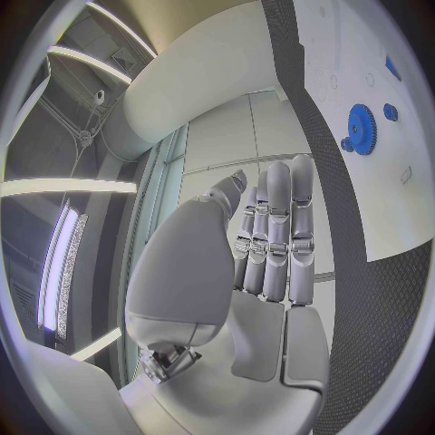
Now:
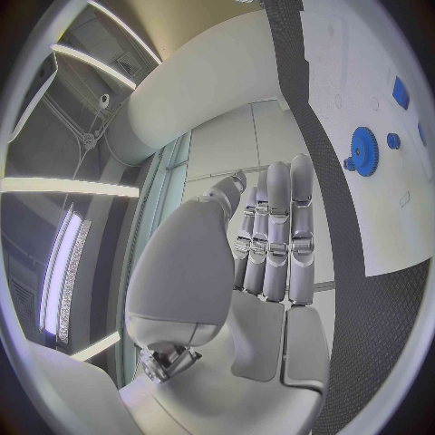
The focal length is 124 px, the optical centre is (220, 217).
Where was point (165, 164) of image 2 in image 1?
[162, 158]
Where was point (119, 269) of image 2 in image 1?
[118, 265]
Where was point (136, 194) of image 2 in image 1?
[134, 189]
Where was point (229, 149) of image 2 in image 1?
[227, 141]
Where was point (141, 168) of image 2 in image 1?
[139, 163]
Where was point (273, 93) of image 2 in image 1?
[270, 83]
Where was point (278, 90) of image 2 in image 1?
[276, 80]
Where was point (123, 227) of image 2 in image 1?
[122, 223]
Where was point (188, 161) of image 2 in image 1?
[186, 155]
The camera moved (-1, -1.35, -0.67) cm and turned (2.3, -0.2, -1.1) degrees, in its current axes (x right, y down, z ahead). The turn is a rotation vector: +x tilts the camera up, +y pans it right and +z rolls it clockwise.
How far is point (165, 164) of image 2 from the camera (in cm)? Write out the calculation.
Match in image 1: (162, 158)
Lens distortion: too large to triangulate
Depth by eye ≈ 202.2 cm
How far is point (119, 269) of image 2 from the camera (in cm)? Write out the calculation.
Match in image 1: (118, 265)
Lens distortion: too large to triangulate
Depth by eye ≈ 114.7 cm
